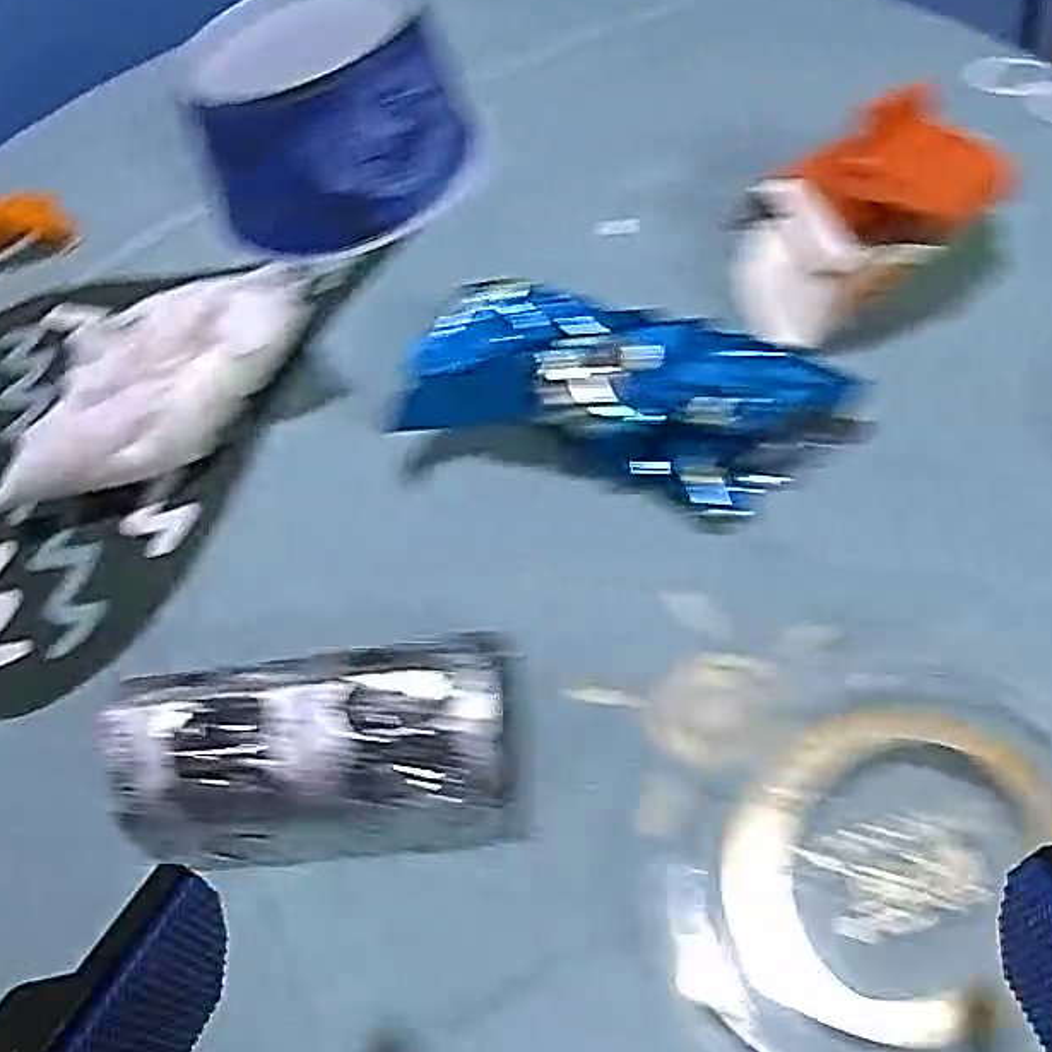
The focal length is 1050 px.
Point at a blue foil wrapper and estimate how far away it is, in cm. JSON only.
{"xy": [693, 406], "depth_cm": 20.2}
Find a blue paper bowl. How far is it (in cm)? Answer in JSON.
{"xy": [332, 127], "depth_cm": 24.1}
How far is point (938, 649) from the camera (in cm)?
19.2
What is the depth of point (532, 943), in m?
0.173
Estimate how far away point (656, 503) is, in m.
0.216
